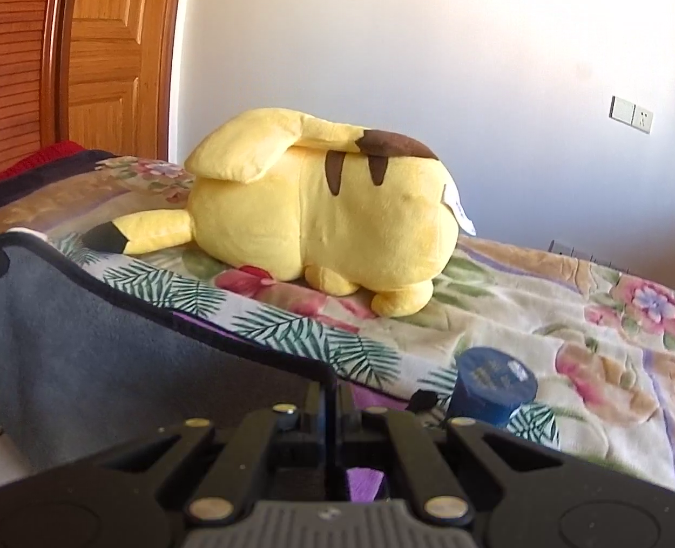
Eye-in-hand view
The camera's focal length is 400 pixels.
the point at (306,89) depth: 1.5 m
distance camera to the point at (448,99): 1.3 m
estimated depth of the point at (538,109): 1.2 m
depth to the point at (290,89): 1.5 m
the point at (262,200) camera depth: 0.5 m
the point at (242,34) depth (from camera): 1.5 m
